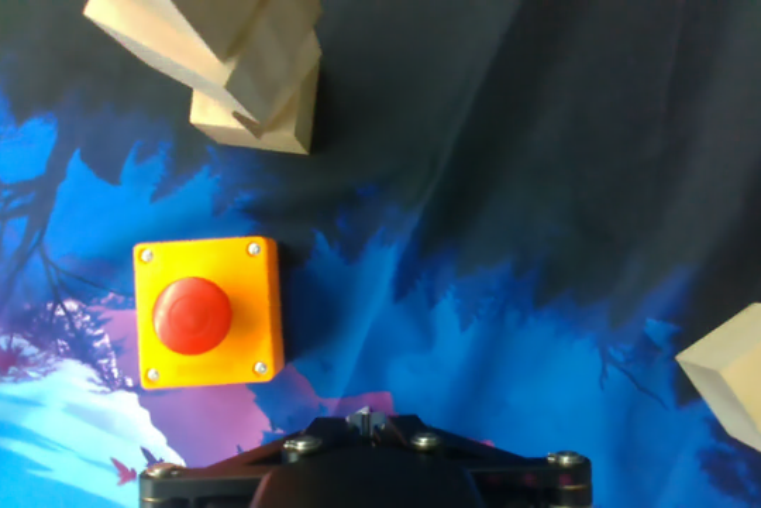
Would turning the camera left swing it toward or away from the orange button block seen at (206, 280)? toward
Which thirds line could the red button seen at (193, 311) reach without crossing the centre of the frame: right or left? left
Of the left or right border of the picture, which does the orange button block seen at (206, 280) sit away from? right
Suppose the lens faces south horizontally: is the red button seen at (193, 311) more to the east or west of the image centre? east
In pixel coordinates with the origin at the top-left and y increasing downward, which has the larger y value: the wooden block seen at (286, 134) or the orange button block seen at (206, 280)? the orange button block
